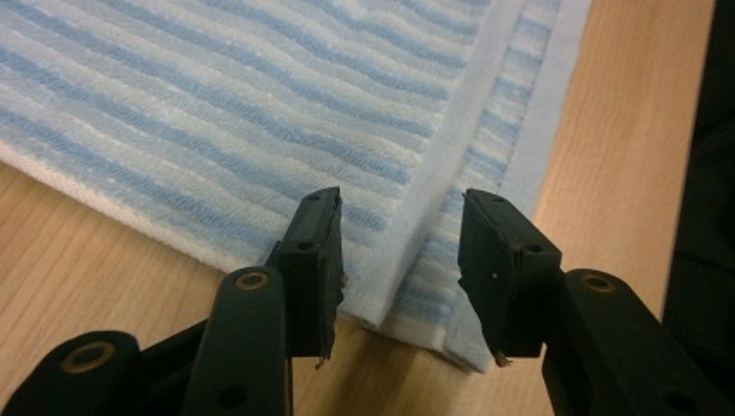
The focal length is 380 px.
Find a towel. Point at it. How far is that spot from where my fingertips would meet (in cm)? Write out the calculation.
Where the fingertips would meet: pixel (401, 214), depth ≈ 11.2 cm
Towel: pixel (259, 104), depth ≈ 15.4 cm
Forward = object depth - fingertip depth = 15.4 - 11.2 = 4.2 cm
Right of the fingertips ≈ -5.4 cm
Down from the fingertips ≈ -4.4 cm
Total distance = sqrt(forward^2 + right^2 + down^2) = sqrt(4.2^2 + (-5.4)^2 + (-4.4)^2) = 8.1 cm
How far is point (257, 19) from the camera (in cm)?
16.1
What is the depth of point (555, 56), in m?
0.178
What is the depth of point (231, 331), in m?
0.060
